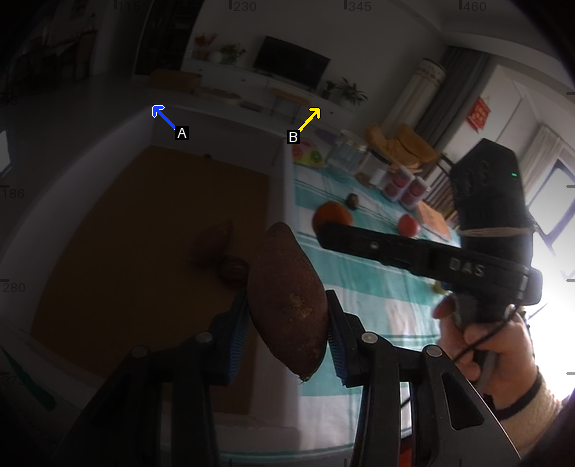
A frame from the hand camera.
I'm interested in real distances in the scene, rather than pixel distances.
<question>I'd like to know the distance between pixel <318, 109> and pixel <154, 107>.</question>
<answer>Close to 260.4 centimetres.</answer>
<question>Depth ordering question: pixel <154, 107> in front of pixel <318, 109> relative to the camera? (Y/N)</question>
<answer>Y</answer>
